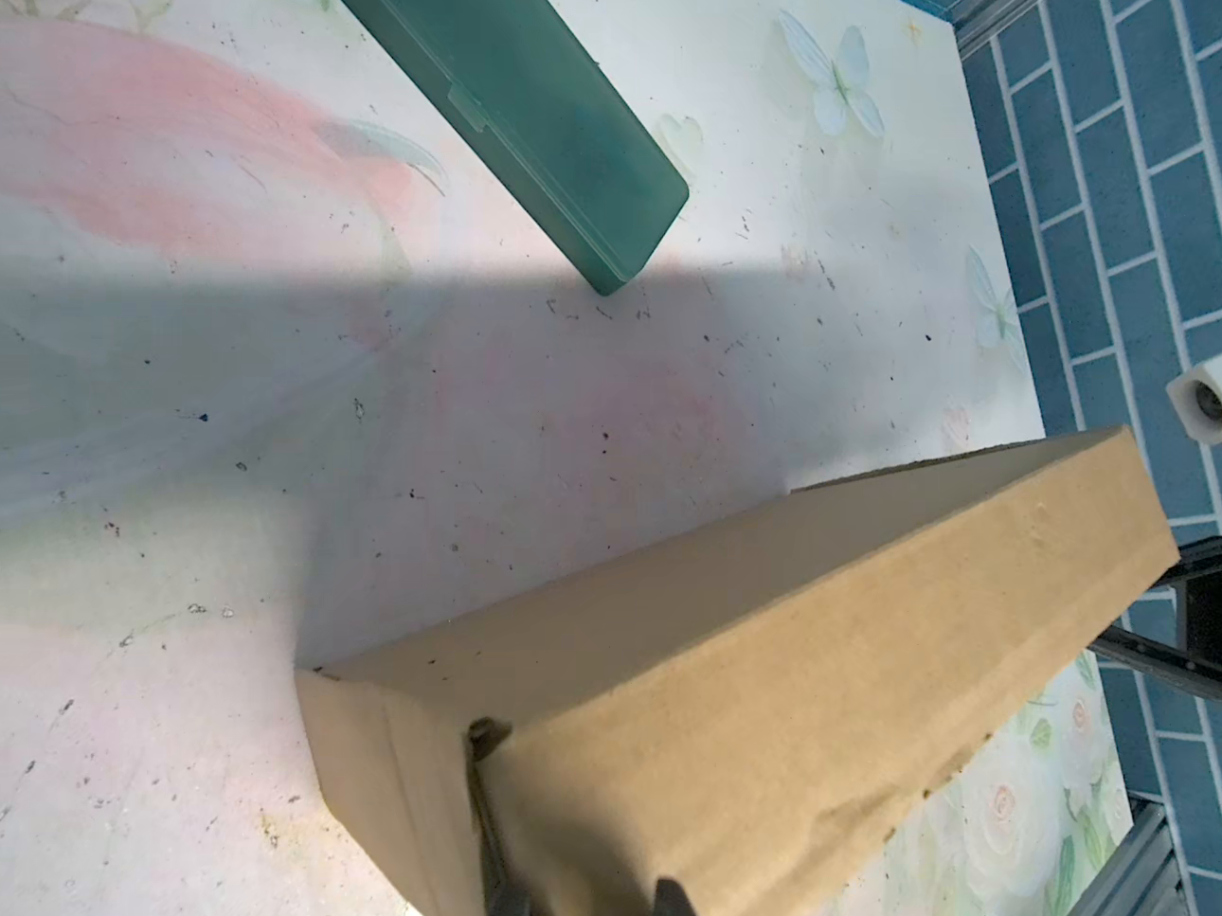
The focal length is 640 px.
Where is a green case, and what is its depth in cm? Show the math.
Location: (513, 90)
Edge pixels: (440, 113), (556, 12)
Apparent size = √((556 − 440)² + (113 − 12)²) = 154 px
Real size ≈ 7.4 cm
Distance = focal length × real size / apparent size = 640 × 7.4 / 154 = 30.8 cm
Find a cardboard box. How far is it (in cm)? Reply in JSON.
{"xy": [779, 673], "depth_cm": 12.3}
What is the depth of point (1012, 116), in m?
0.629
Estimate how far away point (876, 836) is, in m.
0.131
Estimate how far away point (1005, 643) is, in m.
0.170
